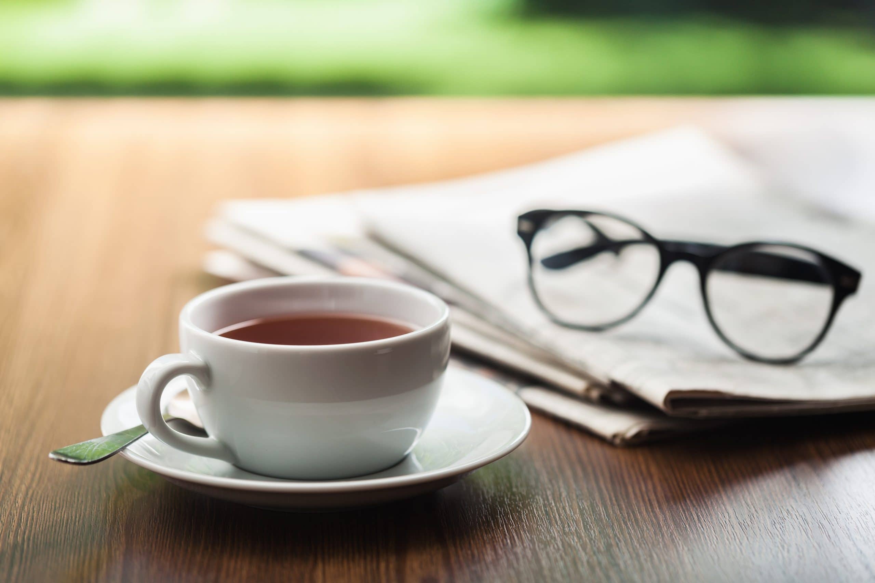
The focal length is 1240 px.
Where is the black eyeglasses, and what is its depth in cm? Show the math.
Pixel: (730, 278)
Edge pixels: (527, 252), (837, 307)
Size in pixels = √((837 − 527)² + (307 − 252)²) = 315 px
Physical size ≈ 14.6 cm
Distance from the camera = focal length × physical size / size in pixels = 1240 × 14.6 / 315 = 57.5 cm
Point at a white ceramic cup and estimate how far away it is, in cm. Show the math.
Pixel: (305, 379)
Edge pixels: (136, 395), (446, 363)
Size in pixels = √((446 − 136)² + (395 − 363)²) = 312 px
Physical size ≈ 10.1 cm
Distance from the camera = focal length × physical size / size in pixels = 1240 × 10.1 / 312 = 40.1 cm
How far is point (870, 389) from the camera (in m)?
0.48
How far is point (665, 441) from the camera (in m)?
0.47
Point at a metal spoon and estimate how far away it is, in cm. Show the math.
Pixel: (128, 436)
Edge pixels: (52, 459), (196, 412)
Size in pixels = √((196 − 52)² + (459 − 412)²) = 151 px
Physical size ≈ 4.9 cm
Distance from the camera = focal length × physical size / size in pixels = 1240 × 4.9 / 151 = 40.2 cm
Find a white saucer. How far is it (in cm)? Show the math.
Pixel: (426, 469)
Edge pixels: (122, 455), (527, 433)
Size in pixels = √((527 − 122)² + (455 − 433)²) = 406 px
Physical size ≈ 13.6 cm
Distance from the camera = focal length × physical size / size in pixels = 1240 × 13.6 / 406 = 41.5 cm
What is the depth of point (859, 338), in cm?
54.5
